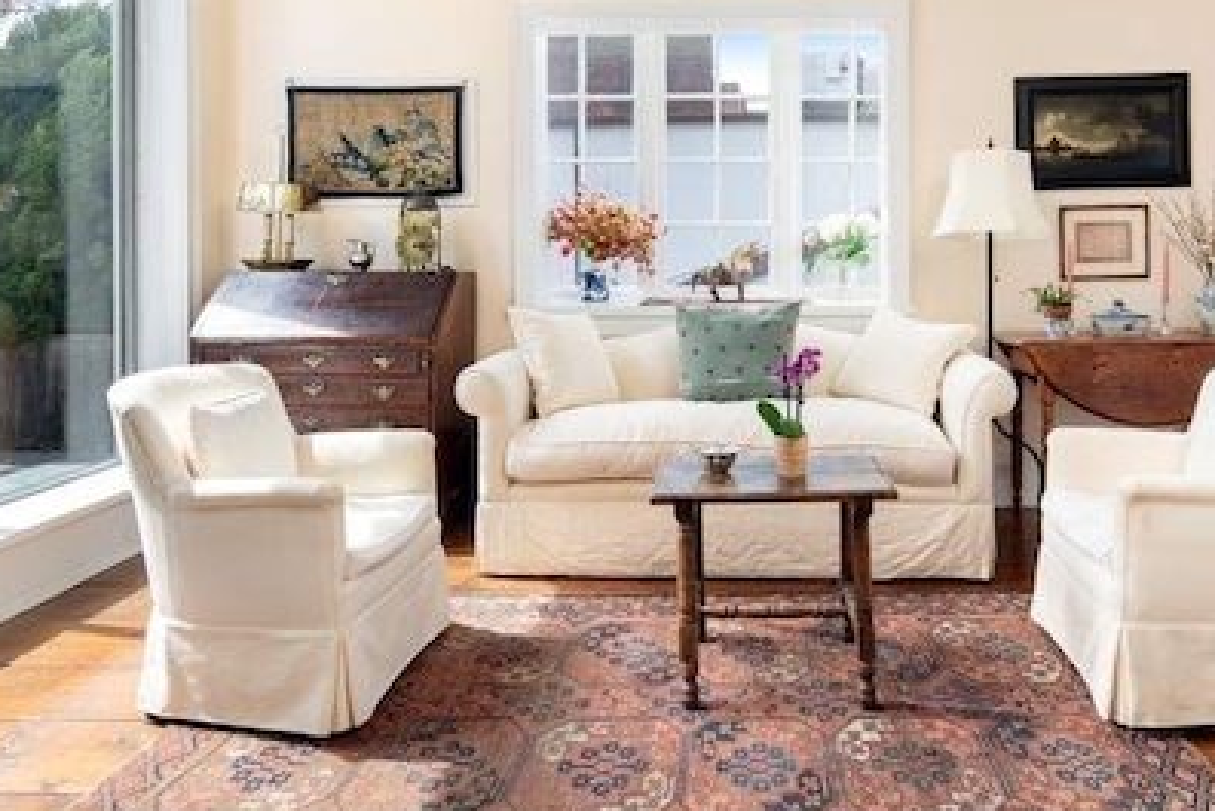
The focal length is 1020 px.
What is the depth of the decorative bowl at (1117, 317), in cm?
412.1
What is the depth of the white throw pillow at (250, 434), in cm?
264.5
